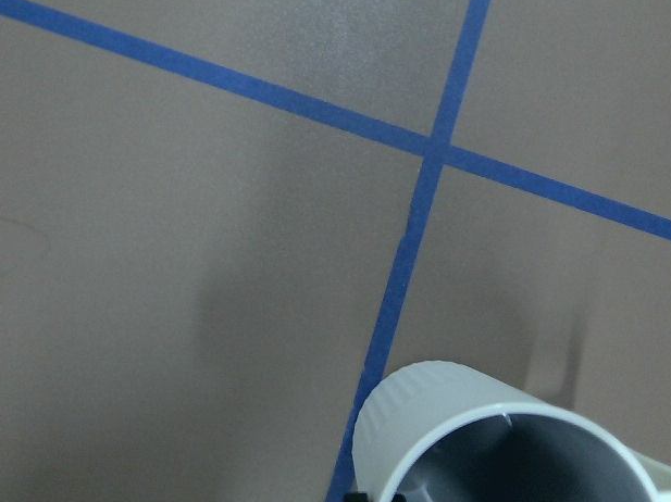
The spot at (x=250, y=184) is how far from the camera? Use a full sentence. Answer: Measured from the camera, the spot at (x=250, y=184) is 228 mm away.
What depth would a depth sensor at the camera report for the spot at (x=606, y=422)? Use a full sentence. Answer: The camera's distance to the spot at (x=606, y=422) comes out to 246 mm.
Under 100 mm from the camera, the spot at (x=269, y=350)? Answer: No
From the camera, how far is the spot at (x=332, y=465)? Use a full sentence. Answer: The camera's distance to the spot at (x=332, y=465) comes out to 227 mm.
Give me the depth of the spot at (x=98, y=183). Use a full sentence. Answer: Seen from the camera, the spot at (x=98, y=183) lies at a depth of 219 mm.
